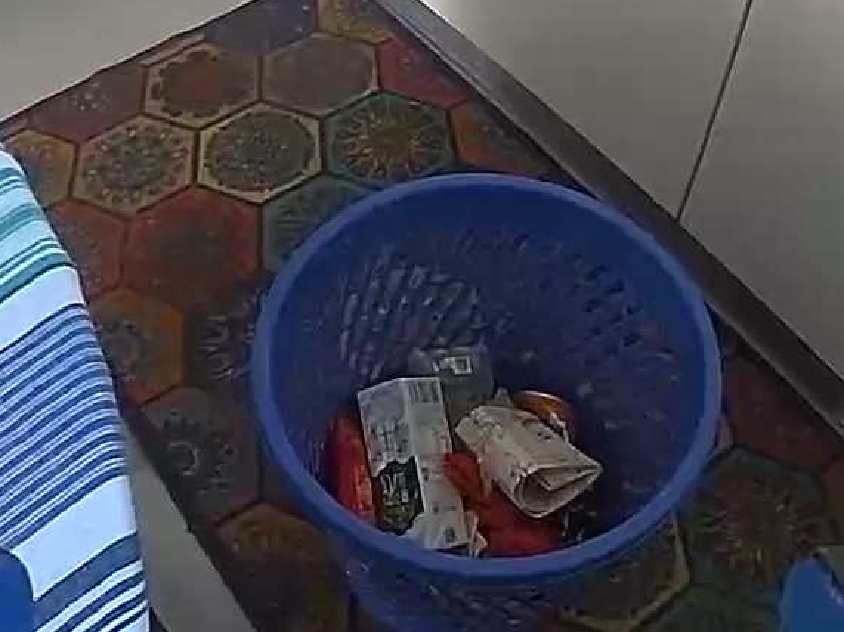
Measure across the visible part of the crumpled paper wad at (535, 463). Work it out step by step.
True span: about 9.2 cm
Edge pixels: (479, 407), (573, 501)
Span in the image = sqrt((573 - 479)^2 + (501 - 407)^2) = 133 px
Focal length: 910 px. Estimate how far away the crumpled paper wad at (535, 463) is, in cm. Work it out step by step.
Distance from the camera = focal length * true span / span in the image = 910 * 9.2 / 133 = 62.9 cm
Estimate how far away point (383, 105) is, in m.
0.94
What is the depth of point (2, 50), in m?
1.00
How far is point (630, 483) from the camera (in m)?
0.60
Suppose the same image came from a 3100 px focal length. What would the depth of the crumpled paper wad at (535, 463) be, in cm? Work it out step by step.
Distance from the camera = focal length * true span / span in the image = 3100 * 9.2 / 133 = 214.4 cm
